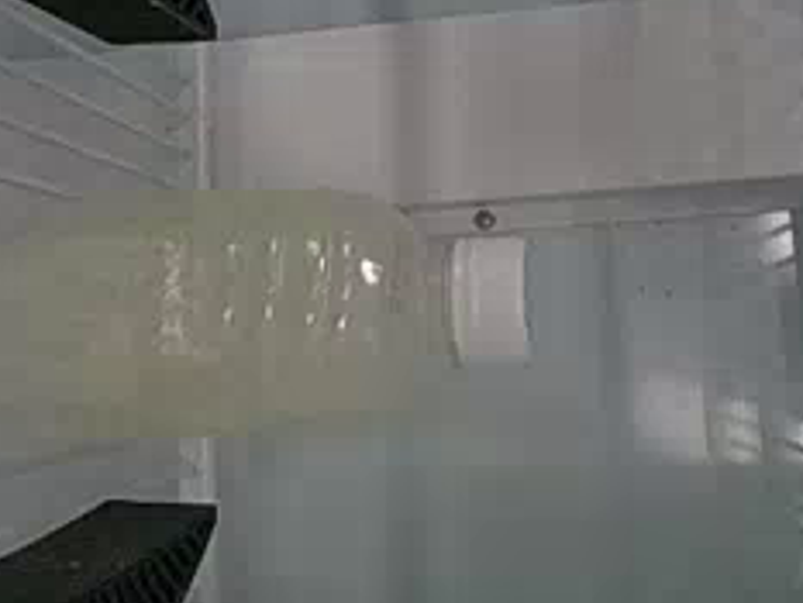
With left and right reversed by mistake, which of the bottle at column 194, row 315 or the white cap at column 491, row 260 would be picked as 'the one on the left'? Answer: The white cap
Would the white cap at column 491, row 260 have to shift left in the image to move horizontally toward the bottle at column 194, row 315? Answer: Yes
